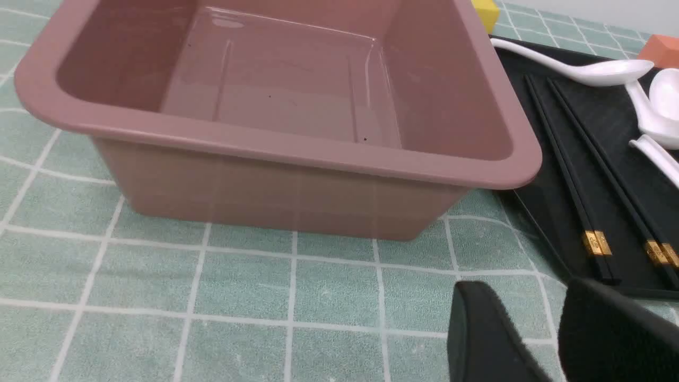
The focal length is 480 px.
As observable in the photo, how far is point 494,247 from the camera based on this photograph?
294 millimetres

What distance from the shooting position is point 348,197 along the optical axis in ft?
0.753

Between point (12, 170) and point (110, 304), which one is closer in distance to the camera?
point (110, 304)

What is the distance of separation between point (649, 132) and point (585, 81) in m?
0.083

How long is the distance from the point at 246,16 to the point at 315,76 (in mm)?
98

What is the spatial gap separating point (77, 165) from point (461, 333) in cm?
24.5

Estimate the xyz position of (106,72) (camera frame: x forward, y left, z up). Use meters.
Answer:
(0.234, 0.114, 0.060)

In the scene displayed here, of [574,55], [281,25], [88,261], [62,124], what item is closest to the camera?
[62,124]

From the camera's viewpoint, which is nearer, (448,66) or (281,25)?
(448,66)

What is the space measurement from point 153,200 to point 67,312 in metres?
0.062

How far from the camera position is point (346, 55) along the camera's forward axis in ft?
1.361

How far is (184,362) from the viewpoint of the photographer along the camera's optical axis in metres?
0.207

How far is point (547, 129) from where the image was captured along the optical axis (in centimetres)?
40.0

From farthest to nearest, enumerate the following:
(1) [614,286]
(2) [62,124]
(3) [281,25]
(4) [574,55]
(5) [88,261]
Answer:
1. (4) [574,55]
2. (3) [281,25]
3. (1) [614,286]
4. (5) [88,261]
5. (2) [62,124]

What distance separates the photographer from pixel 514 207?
32.3cm

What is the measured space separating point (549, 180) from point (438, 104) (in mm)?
111

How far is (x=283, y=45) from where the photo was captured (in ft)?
1.326

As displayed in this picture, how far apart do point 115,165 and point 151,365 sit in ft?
0.284

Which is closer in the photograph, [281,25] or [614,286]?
[614,286]

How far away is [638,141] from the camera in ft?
1.332

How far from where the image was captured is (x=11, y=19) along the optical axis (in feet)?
1.140

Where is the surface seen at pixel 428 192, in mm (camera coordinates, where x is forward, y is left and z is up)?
(224, -41, 2)

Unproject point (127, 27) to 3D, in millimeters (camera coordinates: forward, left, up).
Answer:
(261, 117, 92)
